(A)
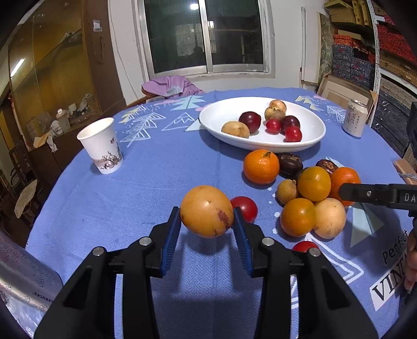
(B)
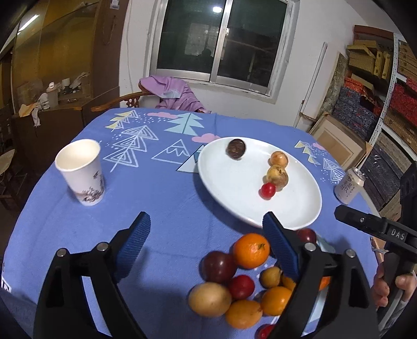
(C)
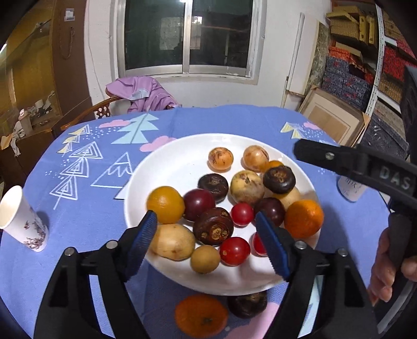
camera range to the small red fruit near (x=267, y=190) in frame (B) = 264 mm
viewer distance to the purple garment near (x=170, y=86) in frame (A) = 975 mm
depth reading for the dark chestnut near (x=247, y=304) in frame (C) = 106 mm
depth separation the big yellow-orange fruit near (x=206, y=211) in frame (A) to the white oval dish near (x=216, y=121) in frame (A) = 224 mm
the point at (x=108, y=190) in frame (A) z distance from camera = 215 mm
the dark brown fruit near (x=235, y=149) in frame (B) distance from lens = 330 mm
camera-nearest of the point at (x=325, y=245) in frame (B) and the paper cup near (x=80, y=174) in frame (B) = the paper cup near (x=80, y=174) in frame (B)
